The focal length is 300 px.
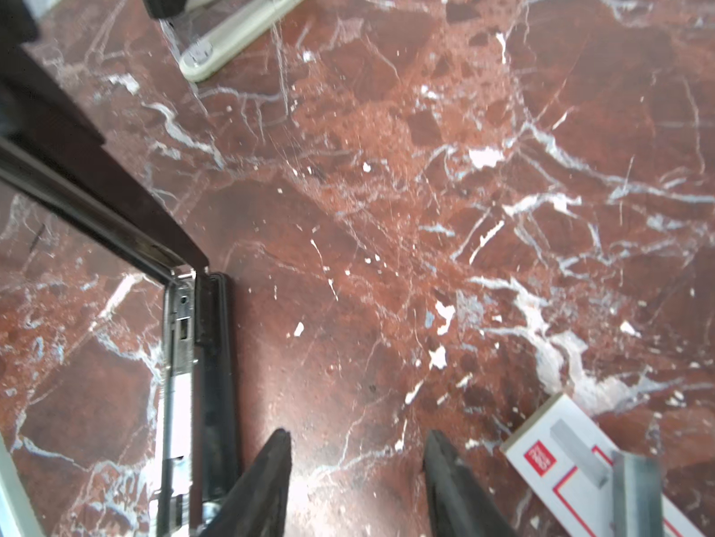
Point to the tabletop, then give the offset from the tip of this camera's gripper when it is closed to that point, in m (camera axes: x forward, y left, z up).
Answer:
(540,139), offset (0.102, -0.120, 0.129)

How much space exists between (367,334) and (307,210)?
0.091m

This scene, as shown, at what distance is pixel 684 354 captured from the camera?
0.147 m

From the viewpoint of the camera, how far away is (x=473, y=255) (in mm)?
180

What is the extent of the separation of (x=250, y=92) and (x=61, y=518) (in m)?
0.304

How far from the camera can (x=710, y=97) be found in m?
0.184

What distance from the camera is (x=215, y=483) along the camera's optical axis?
0.497ft

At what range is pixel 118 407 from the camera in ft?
0.627

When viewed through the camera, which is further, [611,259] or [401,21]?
[401,21]

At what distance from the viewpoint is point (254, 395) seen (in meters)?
0.178

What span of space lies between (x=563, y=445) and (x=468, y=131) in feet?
0.583

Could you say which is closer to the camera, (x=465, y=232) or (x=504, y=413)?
(x=504, y=413)

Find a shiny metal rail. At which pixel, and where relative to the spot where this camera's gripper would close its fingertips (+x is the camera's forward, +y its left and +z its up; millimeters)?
(180, 395), offset (56, 87, -9)

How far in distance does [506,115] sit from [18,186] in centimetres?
24.8

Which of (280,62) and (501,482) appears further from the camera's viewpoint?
(280,62)

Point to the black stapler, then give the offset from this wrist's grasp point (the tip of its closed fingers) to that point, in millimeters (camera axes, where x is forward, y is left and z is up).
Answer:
(214, 372), offset (74, 78, -3)

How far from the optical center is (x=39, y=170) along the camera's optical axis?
94 mm

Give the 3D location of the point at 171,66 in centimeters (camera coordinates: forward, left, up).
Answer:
(29.2, 18.0, 18.3)

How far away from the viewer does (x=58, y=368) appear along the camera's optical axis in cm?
20.8

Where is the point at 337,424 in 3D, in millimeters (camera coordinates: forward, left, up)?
(165, 11, -80)
